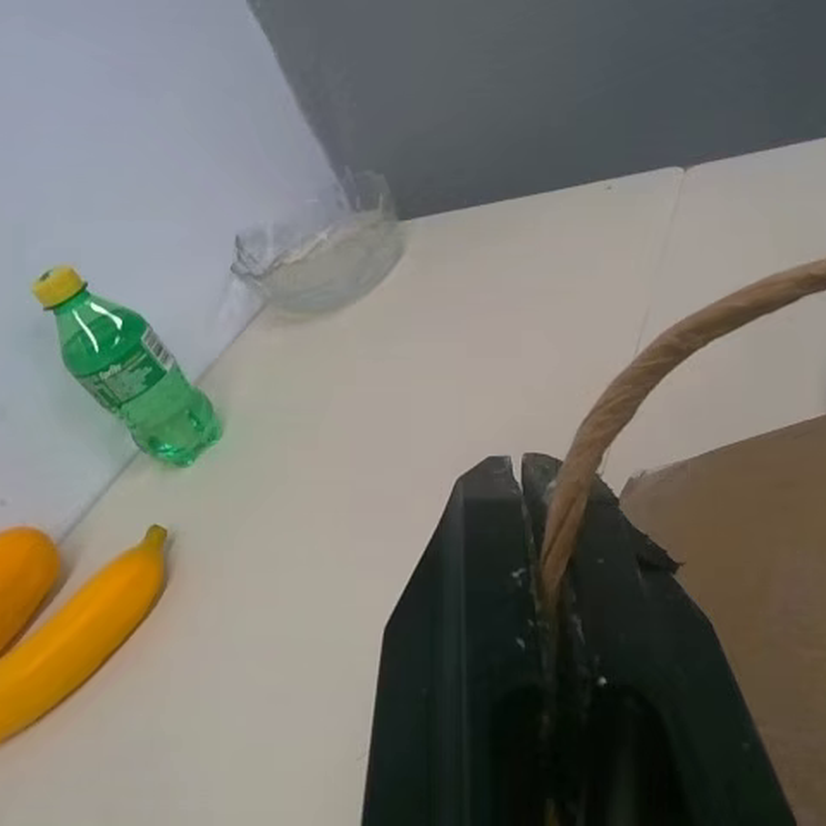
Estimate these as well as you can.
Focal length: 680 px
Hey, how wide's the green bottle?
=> The green bottle has a width of 5.8 cm.
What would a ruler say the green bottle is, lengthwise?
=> In real life, the green bottle is about 16.2 cm long.
